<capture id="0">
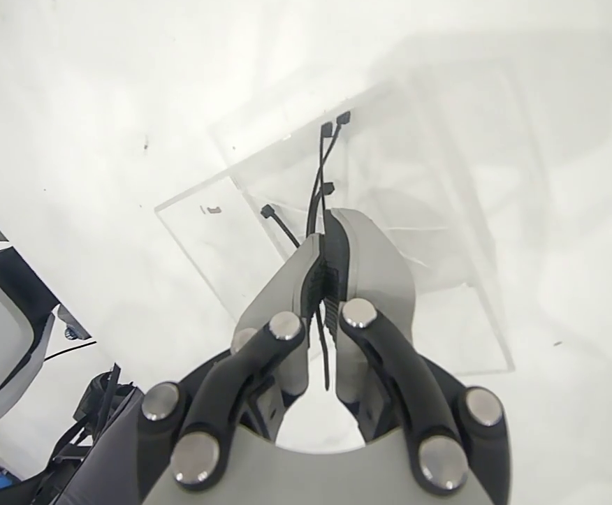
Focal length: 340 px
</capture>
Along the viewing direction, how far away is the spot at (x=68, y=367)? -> 2209 mm.
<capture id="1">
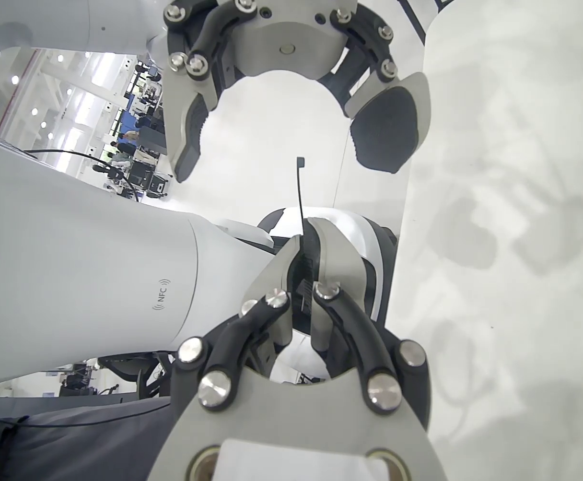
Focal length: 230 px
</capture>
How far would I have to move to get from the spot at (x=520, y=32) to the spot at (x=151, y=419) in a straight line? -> 877 mm.
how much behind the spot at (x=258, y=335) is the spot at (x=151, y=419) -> 416 mm.
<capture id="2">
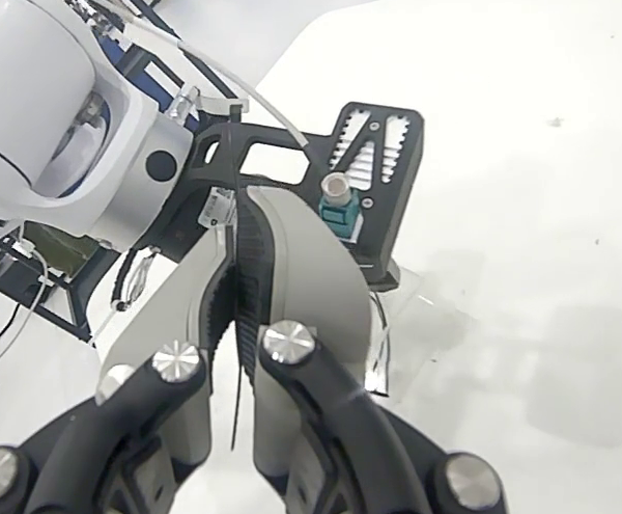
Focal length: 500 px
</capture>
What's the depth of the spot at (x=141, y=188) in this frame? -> 220 mm.
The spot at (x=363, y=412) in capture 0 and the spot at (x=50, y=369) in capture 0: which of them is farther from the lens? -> The spot at (x=50, y=369) in capture 0.
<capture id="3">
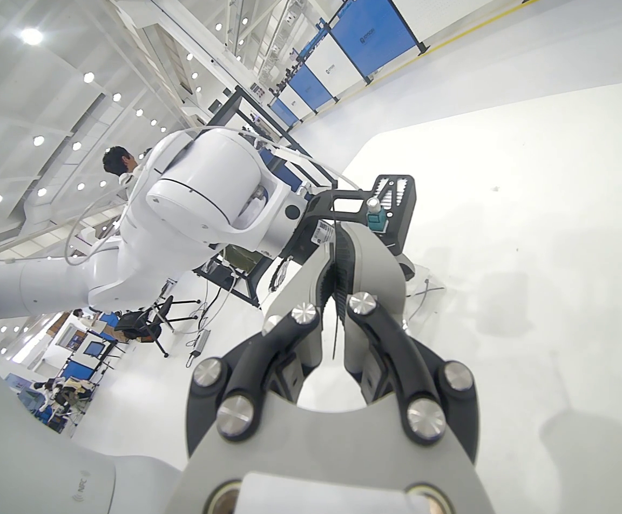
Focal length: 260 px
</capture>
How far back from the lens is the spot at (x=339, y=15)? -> 3409 mm.
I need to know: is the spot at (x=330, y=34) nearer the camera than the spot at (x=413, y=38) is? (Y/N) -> N.
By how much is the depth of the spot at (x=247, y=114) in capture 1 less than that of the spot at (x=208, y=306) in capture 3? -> 1347 mm.
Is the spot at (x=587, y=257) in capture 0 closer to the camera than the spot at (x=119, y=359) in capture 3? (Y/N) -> Y.
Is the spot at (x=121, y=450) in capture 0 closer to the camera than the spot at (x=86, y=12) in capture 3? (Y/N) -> Y.
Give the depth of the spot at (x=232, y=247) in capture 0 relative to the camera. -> 167 mm.
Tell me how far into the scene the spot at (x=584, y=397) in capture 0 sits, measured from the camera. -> 139 mm.
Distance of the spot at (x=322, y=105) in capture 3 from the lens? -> 5163 mm.
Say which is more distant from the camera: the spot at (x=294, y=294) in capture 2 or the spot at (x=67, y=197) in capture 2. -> The spot at (x=67, y=197) in capture 2.
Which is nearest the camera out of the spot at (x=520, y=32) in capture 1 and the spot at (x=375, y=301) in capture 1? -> The spot at (x=520, y=32) in capture 1.
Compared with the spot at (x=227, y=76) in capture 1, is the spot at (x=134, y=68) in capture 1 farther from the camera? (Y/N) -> Y.
